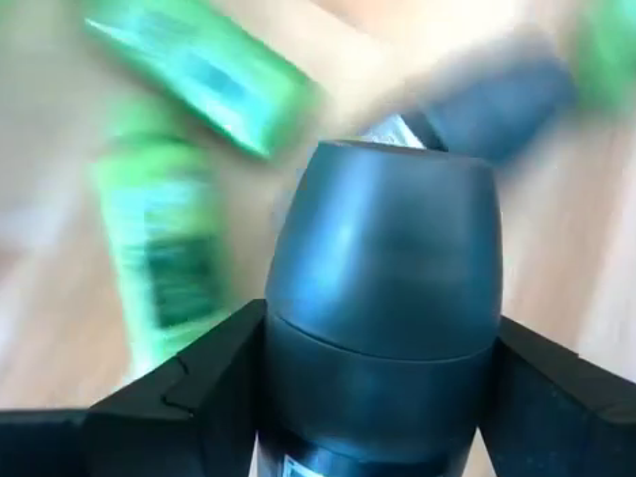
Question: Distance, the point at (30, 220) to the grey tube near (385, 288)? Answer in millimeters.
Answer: About 177 millimeters, straight-line.

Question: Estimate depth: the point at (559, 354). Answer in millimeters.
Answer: Around 77 millimeters.

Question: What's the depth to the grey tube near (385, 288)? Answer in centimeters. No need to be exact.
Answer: Looks like 7 centimeters.

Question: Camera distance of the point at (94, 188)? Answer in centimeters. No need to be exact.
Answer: I'd estimate 19 centimeters.

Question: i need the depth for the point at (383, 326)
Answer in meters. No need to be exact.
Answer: It's about 0.07 meters away.

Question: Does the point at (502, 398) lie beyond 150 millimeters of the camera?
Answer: no

